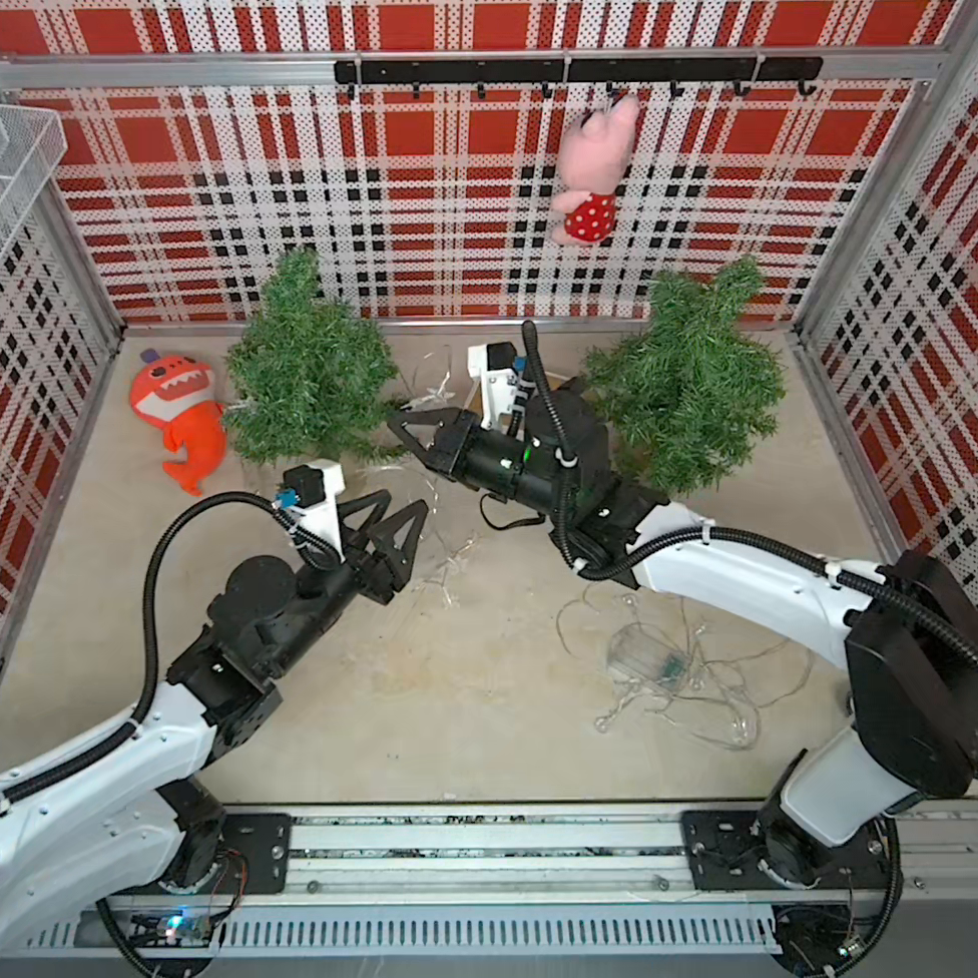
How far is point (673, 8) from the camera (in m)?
0.877
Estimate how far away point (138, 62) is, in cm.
91.5
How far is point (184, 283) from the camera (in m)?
1.212
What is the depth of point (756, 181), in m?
1.076
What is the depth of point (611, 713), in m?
0.832
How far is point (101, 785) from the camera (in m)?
0.496
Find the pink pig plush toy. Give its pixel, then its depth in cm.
(597, 150), 91.8 cm
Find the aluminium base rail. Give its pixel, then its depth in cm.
(497, 885), 73.9 cm
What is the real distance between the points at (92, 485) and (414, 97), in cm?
70.1
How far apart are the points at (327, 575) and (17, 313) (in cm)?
65.4
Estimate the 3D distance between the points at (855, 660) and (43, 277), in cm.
109.9
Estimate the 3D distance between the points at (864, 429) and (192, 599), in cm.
101.4
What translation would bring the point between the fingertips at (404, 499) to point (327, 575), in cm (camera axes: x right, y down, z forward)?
-6.8, 5.8, -8.3
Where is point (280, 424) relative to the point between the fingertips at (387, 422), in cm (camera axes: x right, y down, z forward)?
-11.9, 0.4, 3.9
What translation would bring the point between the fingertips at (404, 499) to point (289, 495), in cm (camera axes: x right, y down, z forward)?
-9.9, -1.8, -10.5
